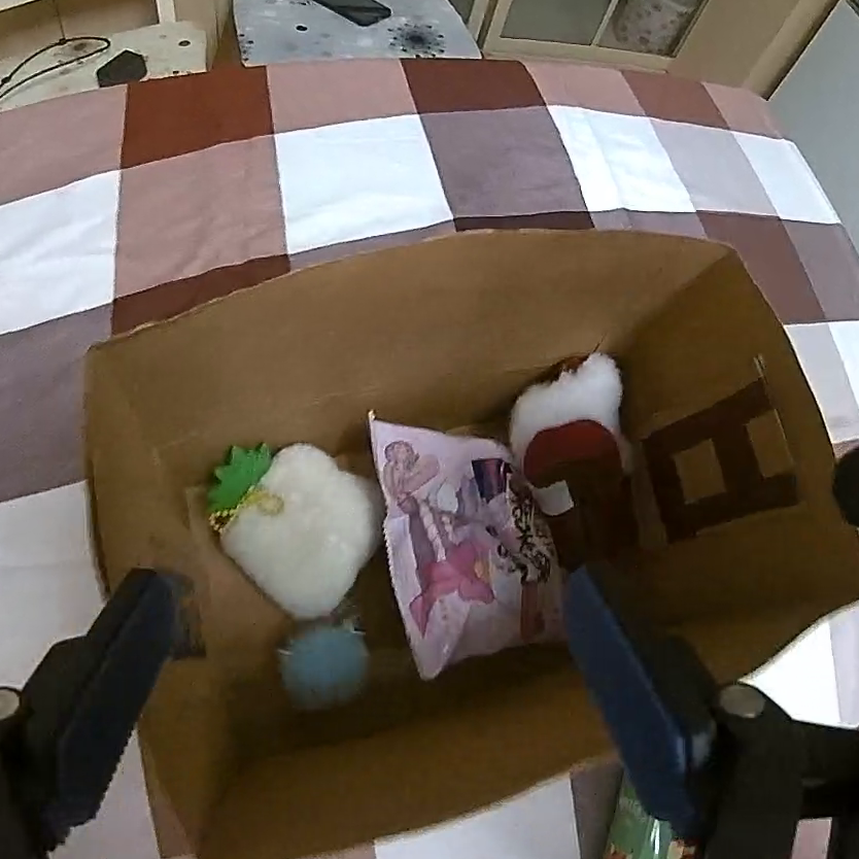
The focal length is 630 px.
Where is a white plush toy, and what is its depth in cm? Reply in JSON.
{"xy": [298, 523], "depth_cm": 28.0}
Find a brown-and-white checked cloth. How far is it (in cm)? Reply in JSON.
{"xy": [12, 239], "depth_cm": 35.3}
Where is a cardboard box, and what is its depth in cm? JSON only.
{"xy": [436, 333], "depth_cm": 23.6}
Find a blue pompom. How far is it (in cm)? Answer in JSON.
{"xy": [321, 662], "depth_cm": 27.3}
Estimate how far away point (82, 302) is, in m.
0.344
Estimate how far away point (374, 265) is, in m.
0.186
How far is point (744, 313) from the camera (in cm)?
21.5
